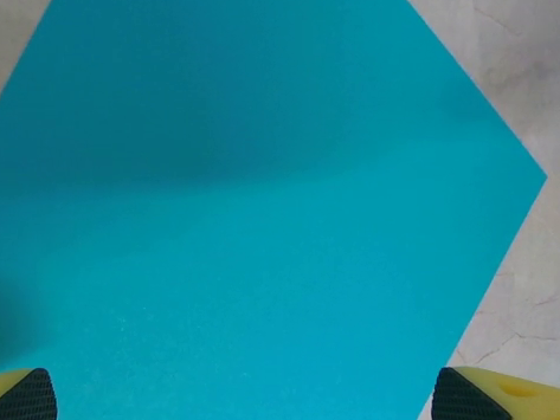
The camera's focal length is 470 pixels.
Farther one, the surface at column 538, row 225 or the surface at column 30, row 95?
Answer:
surface at column 538, row 225
Is the surface at column 463, row 373 further back in the scene than the surface at column 546, row 156? (yes/no)
Answer:
No.
So which is further, the surface at column 285, row 392 or the surface at column 411, row 292?
Answer:
surface at column 411, row 292
